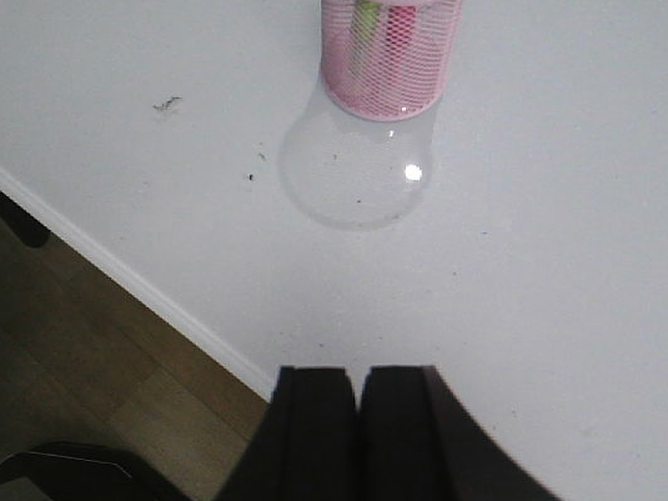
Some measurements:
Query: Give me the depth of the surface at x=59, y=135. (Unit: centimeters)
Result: about 37.0 centimeters
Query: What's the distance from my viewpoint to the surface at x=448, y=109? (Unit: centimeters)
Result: about 37.5 centimeters
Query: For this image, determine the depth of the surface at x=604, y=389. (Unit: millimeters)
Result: about 299 millimeters
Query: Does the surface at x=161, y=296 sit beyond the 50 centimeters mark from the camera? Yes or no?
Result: no
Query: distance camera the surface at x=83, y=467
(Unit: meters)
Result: about 0.930 meters
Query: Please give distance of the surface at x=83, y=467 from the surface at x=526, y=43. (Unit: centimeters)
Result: about 86.0 centimeters
